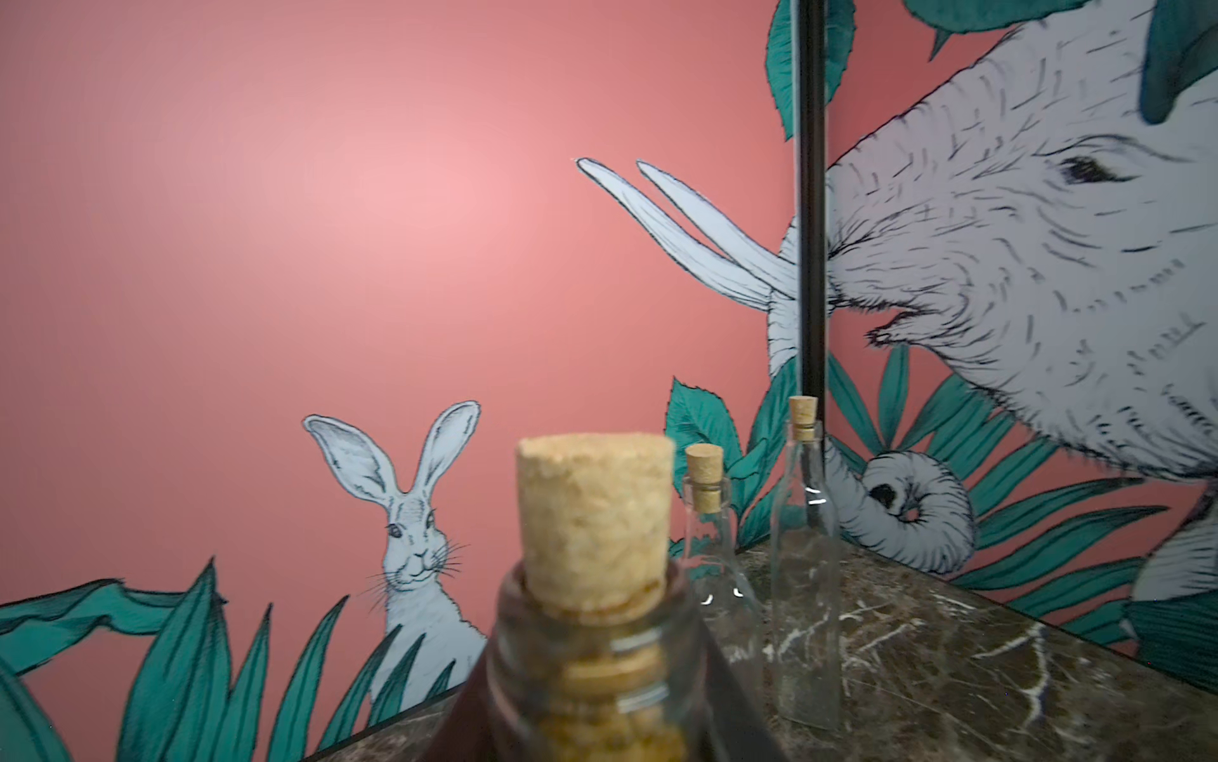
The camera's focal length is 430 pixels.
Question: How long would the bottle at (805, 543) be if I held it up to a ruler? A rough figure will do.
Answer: roughly 275mm

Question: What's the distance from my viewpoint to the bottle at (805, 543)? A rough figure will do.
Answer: roughly 364mm

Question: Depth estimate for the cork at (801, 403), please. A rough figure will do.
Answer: roughly 372mm

